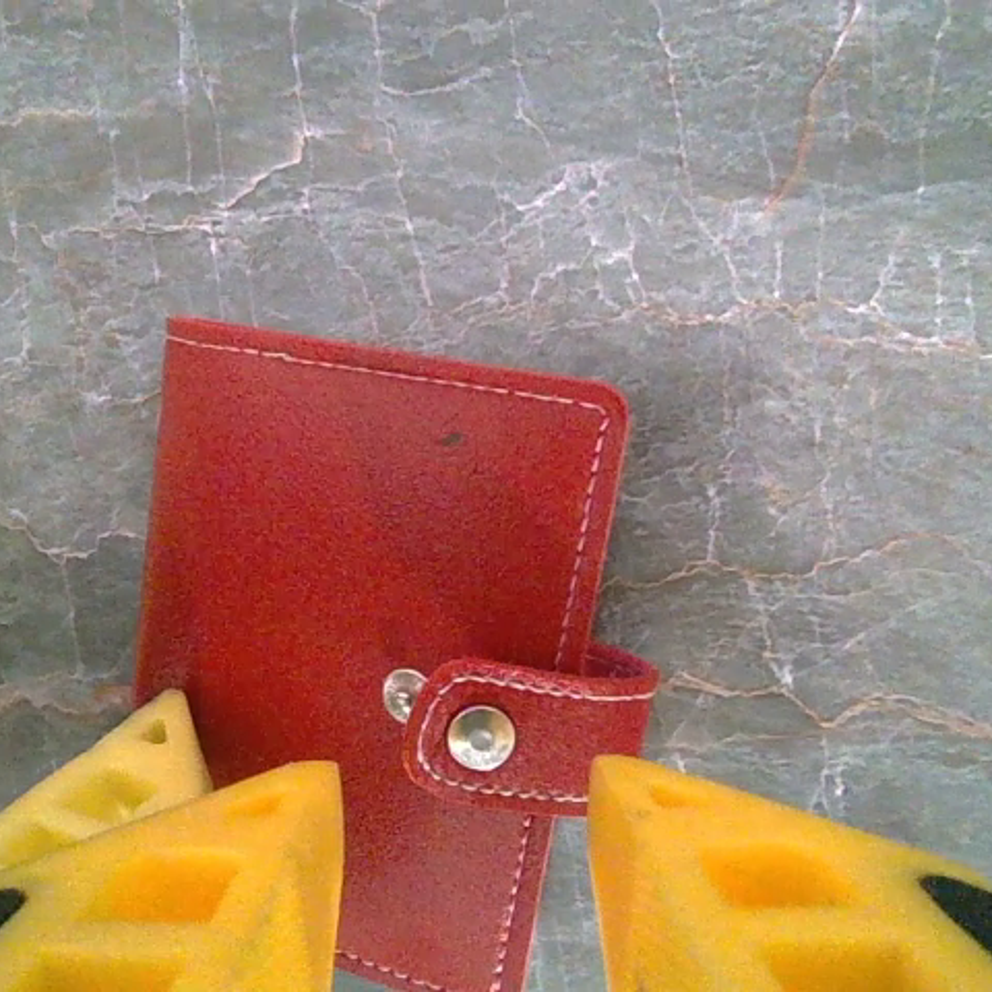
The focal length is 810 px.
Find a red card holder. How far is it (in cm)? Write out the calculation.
Position in the image: (370, 511)
Opposite edges: (140, 638), (654, 688)
Size in pixels = sqrt((654 - 140)^2 + (688 - 638)^2) = 516 px
True size ≈ 8.6 cm
Depth = focal length * true size / size in pixels = 810 * 8.6 / 516 = 13.5 cm
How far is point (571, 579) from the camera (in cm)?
12.0
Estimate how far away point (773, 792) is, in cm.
13.0
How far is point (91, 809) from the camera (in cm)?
11.1
